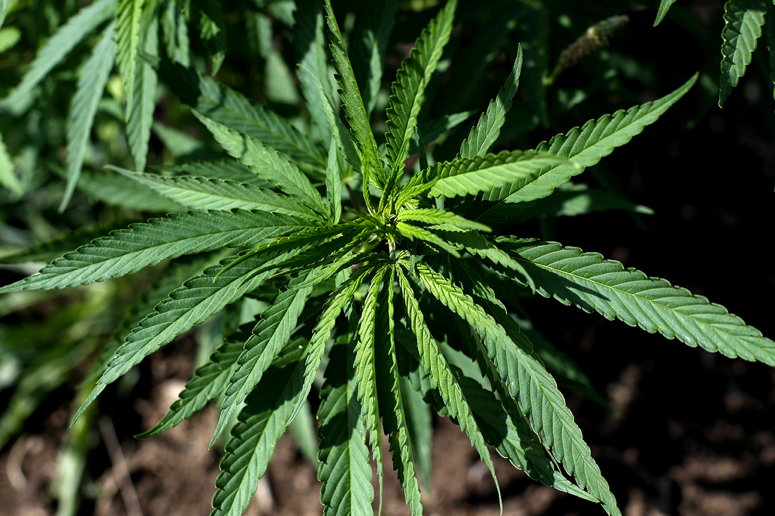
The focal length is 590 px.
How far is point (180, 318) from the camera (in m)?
0.185
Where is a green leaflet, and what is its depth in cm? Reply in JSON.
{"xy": [526, 386], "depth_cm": 17.8}
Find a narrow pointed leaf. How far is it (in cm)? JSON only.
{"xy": [577, 155], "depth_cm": 17.7}
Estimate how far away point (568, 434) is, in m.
0.178
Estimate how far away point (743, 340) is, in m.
0.167
